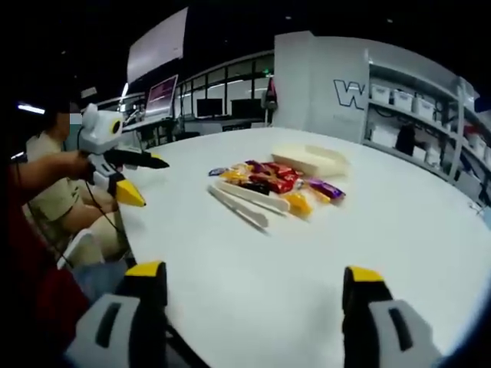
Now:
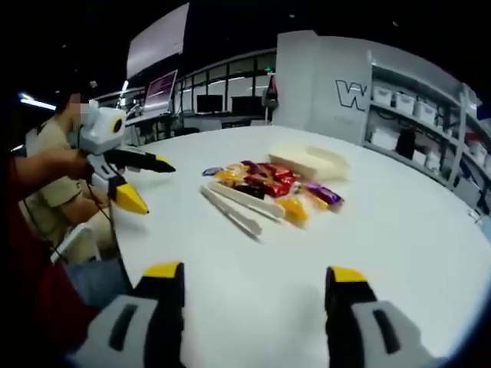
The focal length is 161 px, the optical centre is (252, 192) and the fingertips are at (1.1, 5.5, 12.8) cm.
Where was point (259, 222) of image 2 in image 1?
[265, 216]
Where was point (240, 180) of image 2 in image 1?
[245, 179]
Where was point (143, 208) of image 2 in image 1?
[141, 200]
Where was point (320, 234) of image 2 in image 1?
[324, 227]
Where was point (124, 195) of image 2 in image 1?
[123, 189]
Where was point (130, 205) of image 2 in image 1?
[128, 199]
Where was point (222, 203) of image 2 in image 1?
[229, 200]
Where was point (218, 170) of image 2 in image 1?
[223, 170]
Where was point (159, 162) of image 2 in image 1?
[154, 160]
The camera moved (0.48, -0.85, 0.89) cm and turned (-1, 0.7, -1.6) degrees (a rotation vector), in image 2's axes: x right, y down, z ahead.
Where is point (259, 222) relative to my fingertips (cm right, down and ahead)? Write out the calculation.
In image 1: (265, 216)
Lens distortion: small
Without the rotation = (265, 216) rotated by (1, -0.7, 1.6) degrees = (262, 213)
Parallax in y = 213 - 222 = -9 px, too small to triangulate
Depth ≈ 19.3 cm
Right of the camera = (x - centre x) · depth / focal length = (259 - 252) · 19.3 / 161 = 0.8 cm
Down from the camera = (y - centre y) · depth / focal length = (222 - 192) · 19.3 / 161 = 3.6 cm
Offset = (right, down, depth) - fingertips = (0.8, 3.6, 19.3) - (1.1, 5.5, 12.8) = (-0.3, -1.9, 6.5) cm
If I closed now, would that point be between the fingertips? no
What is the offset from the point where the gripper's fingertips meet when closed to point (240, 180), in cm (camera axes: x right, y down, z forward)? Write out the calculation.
In image 1: (245, 179)
Lens distortion: small
Without the rotation = (245, 179) rotated by (1, -0.7, 1.6) degrees = (243, 176)
Parallax in y = 176 - 180 = -4 px, too small to triangulate
Depth ≈ 26.3 cm
Right of the camera = (x - centre x) · depth / focal length = (240 - 252) · 26.3 / 161 = -2.0 cm
Down from the camera = (y - centre y) · depth / focal length = (180 - 192) · 26.3 / 161 = -2.0 cm
Offset = (right, down, depth) - fingertips = (-2.0, -2.0, 26.3) - (1.1, 5.5, 12.8) = (-3.1, -7.5, 13.5) cm
If I closed now, would that point be between the fingertips? no
